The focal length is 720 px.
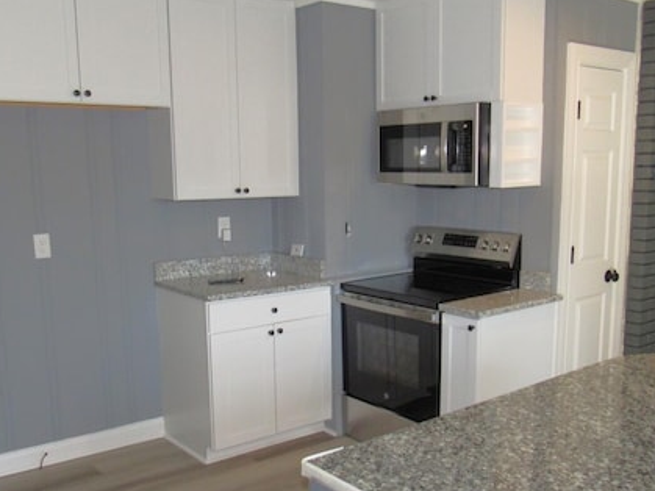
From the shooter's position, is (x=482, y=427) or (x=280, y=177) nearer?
(x=482, y=427)

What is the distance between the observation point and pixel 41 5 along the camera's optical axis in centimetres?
319

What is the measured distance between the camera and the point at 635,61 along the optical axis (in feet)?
12.4

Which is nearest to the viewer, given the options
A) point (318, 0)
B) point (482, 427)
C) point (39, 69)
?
point (482, 427)

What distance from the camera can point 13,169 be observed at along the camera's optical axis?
11.3 feet

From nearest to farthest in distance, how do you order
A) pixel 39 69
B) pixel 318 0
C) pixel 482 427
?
1. pixel 482 427
2. pixel 39 69
3. pixel 318 0

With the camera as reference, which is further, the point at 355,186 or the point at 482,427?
the point at 355,186

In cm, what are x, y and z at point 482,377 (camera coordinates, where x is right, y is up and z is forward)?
(70, -60, 319)

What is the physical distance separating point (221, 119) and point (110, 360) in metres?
1.38

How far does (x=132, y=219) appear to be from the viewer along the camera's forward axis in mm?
3799

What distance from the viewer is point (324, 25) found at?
378 cm

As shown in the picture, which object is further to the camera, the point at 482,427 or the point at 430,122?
the point at 430,122

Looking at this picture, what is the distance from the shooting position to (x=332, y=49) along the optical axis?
381 cm

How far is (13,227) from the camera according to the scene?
3.46m

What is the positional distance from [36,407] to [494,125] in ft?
8.56

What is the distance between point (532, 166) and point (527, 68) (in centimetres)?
46

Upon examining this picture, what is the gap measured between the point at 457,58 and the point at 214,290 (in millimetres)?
1629

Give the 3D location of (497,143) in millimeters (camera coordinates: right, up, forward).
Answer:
(788, 470, 3345)

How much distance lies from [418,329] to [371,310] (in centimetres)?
35

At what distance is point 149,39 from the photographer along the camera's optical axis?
3491 millimetres

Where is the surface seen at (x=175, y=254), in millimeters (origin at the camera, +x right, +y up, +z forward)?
(-829, -50, 3964)

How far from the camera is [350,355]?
12.6ft

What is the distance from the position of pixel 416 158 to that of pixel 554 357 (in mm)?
1221
